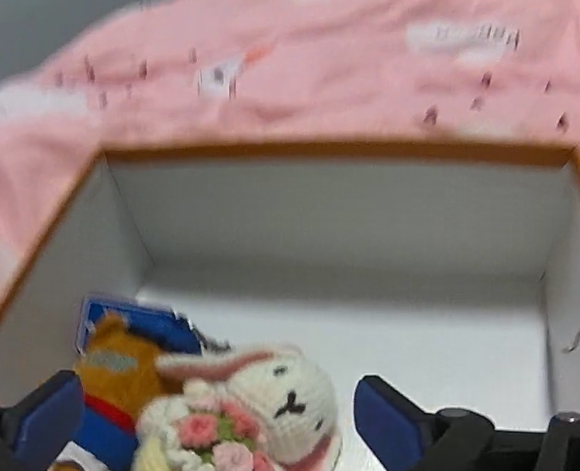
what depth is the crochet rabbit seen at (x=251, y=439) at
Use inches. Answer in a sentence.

The crochet rabbit seen at (x=251, y=439) lies at roughly 9.0in from the camera.

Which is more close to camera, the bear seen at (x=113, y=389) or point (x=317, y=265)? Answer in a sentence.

Depth-wise, of the bear seen at (x=113, y=389) and point (x=317, y=265), the nearer is the bear seen at (x=113, y=389).

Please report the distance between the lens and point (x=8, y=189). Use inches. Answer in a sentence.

Point (x=8, y=189) sits 16.3in from the camera.

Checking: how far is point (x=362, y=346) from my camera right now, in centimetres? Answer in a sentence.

Point (x=362, y=346) sits 32.9cm from the camera.

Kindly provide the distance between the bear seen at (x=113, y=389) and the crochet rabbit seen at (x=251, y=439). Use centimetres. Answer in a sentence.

Going straight from the bear seen at (x=113, y=389) to the crochet rabbit seen at (x=251, y=439) covers 8.9cm.

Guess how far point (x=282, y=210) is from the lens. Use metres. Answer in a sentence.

The depth of point (x=282, y=210) is 0.338m.

